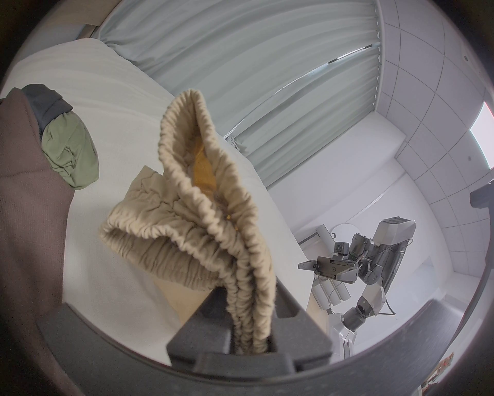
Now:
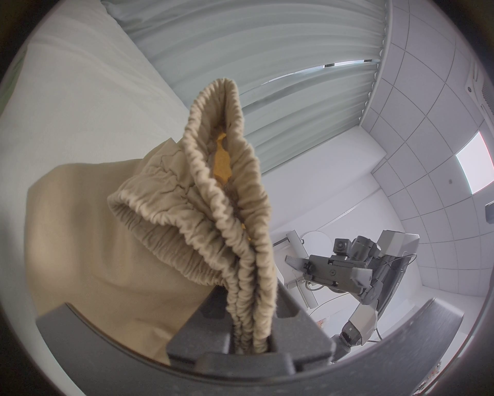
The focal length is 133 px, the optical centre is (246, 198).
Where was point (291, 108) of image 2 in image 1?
[304, 110]
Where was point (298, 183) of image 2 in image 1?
[322, 178]
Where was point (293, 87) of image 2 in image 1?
[302, 90]
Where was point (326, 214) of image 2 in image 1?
[354, 206]
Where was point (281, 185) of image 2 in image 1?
[306, 182]
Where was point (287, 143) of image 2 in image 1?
[306, 141]
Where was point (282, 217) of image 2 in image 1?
[310, 213]
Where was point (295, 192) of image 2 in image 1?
[320, 187]
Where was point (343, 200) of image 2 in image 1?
[370, 189]
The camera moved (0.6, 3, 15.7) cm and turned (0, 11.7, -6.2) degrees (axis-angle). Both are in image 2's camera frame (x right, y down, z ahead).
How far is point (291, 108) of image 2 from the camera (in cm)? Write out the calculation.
Match in image 1: (304, 110)
Lens distortion: too large to triangulate
Estimated depth ≈ 123.9 cm
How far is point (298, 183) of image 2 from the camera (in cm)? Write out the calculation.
Match in image 1: (322, 178)
Lens distortion: too large to triangulate
Estimated depth ≈ 202.7 cm
